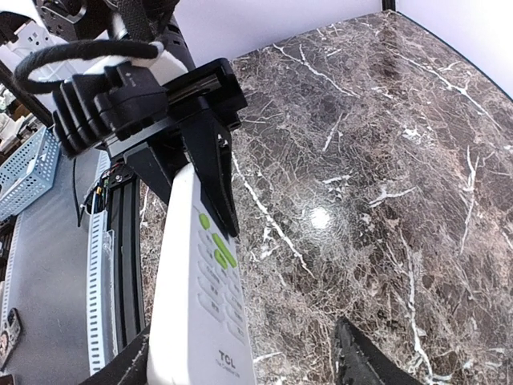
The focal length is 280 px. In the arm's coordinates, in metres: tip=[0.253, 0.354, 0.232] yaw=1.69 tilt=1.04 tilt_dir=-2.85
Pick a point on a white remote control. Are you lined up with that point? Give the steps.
White remote control: at (200, 346)
Where the gripper would land if lowered straight down: (307, 341)
Error right in the image ≈ -0.010 m
Error up in the image ≈ -0.006 m
Image right, in the arm's axes = (cos(yaw), sin(yaw)) = (cos(1.69), sin(1.69)) = (-0.119, 0.993)
Image up, in the arm's axes = (-sin(yaw), cos(yaw)) = (-0.993, -0.119)
Move = error right × image right + error up × image up = -0.010 × (-0.119, 0.993) + (-0.006) × (-0.993, -0.119) = (0.007, -0.009) m
Goal = tip + move = (0.253, 0.354) + (0.007, -0.009) = (0.260, 0.345) m
Length of the move = √(0.007² + (-0.009)²) = 0.011 m
Lined up (within 0.02 m)? 0.011 < 0.02, so yes
